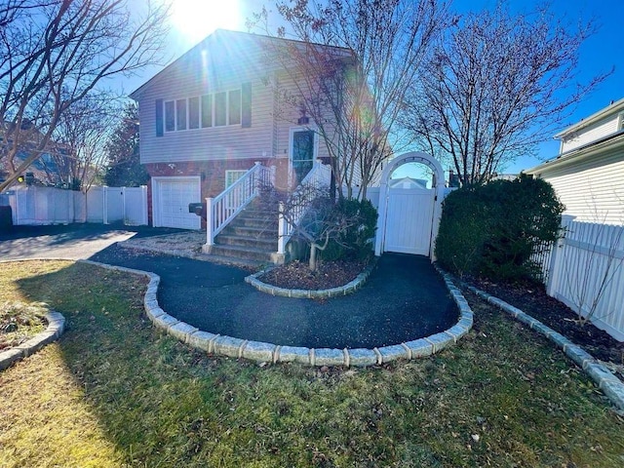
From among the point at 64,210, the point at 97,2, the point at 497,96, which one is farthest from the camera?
the point at 64,210

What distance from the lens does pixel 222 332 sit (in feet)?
10.6

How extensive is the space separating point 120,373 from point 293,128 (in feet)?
29.0

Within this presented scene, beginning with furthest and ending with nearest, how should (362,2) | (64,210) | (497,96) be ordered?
(64,210) → (497,96) → (362,2)

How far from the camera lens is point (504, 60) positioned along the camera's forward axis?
6566 millimetres

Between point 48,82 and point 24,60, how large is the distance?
2.45 feet

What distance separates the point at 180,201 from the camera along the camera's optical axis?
475 inches

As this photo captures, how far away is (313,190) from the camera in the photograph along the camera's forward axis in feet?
19.0

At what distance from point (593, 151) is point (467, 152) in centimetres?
468

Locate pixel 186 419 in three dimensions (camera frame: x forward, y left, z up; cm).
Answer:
(205, 92, -136)

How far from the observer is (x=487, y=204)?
18.1 feet

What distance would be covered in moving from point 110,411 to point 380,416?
6.74ft

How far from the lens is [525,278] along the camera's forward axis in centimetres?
539

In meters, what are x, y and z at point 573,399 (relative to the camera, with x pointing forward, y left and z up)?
(2.36, -2.22, -1.40)

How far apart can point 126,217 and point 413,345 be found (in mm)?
16129

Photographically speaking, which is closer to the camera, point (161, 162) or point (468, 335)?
point (468, 335)

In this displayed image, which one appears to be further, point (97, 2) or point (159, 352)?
point (97, 2)

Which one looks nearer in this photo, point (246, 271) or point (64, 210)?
point (246, 271)

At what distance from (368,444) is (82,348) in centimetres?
302

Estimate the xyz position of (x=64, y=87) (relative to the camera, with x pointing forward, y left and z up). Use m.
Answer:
(4.59, 4.07, 2.42)

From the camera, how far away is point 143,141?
12.1 metres

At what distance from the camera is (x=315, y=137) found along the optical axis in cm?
935

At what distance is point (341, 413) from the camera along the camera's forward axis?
2141mm
